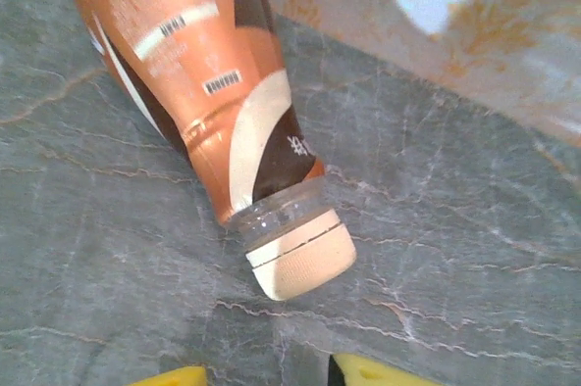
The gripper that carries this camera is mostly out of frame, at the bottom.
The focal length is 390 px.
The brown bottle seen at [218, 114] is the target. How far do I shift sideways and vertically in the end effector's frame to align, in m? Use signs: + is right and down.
-0.013, -0.056
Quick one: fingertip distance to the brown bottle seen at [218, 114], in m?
0.068
